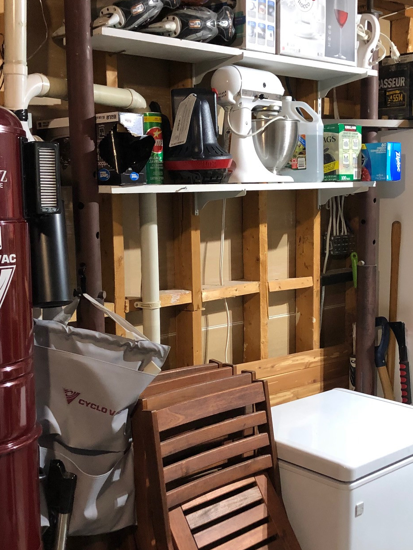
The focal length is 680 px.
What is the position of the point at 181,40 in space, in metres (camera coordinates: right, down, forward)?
(-0.07, -0.66, 1.95)

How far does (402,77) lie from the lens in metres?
2.74

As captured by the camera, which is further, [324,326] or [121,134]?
[324,326]

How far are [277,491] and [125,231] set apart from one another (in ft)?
3.04

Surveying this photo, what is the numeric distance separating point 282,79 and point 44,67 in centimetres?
99

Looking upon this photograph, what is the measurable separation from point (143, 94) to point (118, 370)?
3.27 feet

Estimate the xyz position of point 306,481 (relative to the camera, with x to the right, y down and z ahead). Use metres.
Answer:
(0.29, 0.60, 1.97)

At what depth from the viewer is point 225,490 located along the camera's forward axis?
1873 millimetres

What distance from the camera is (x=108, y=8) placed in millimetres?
1832

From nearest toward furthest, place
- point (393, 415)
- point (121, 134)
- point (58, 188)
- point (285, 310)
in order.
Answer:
1. point (58, 188)
2. point (121, 134)
3. point (393, 415)
4. point (285, 310)

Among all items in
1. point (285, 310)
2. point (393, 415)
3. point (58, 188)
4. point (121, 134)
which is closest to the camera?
point (58, 188)

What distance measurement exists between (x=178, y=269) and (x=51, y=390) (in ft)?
2.49

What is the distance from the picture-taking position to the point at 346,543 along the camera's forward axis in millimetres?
1876

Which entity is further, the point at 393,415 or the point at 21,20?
the point at 393,415

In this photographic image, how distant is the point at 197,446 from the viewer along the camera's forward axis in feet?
6.33

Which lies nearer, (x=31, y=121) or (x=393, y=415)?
(x=31, y=121)

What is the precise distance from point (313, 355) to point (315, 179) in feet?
2.38

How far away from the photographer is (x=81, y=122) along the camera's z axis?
1.79 meters

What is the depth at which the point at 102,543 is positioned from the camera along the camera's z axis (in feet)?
5.98

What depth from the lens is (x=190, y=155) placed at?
1949 millimetres

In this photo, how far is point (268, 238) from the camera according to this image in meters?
2.66

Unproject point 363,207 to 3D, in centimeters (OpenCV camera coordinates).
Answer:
(62, -27, 271)

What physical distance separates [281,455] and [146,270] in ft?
2.27
